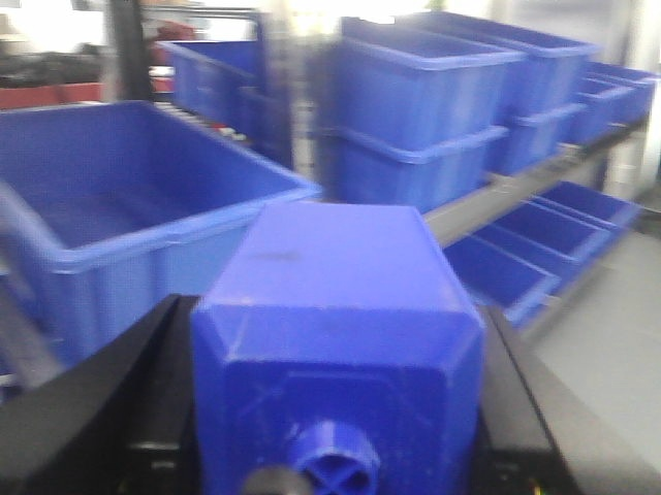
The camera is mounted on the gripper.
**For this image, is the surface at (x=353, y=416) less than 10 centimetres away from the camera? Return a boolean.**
true

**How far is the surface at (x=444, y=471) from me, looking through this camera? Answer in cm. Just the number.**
7.6

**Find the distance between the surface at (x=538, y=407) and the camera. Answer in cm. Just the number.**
8.0

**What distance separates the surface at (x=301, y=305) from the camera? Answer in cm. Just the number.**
7.8

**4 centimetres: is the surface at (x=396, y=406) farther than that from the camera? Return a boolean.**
true

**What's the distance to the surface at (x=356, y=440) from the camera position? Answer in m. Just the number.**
0.073

